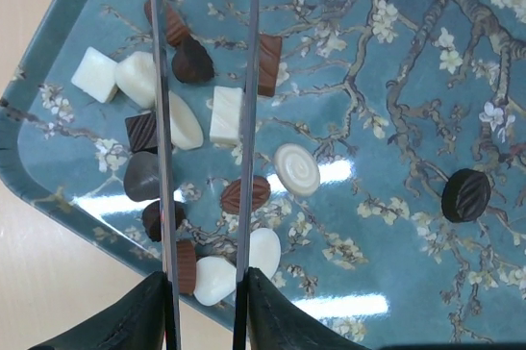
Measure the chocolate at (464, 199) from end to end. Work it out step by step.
Physical size: about 3.5 cm
Edge pixels: (457, 222), (474, 170)
Apparent size = sqrt((474 - 457)^2 + (222 - 170)^2) = 55 px
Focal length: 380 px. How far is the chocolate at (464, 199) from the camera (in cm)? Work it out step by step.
Depth = focal length * physical size / apparent size = 380 * 3.5 / 55 = 24.2 cm
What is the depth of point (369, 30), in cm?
24.8
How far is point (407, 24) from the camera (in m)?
0.247
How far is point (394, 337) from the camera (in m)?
0.267
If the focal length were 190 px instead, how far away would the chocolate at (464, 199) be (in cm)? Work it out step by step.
Depth = focal length * physical size / apparent size = 190 * 3.5 / 55 = 12.1 cm
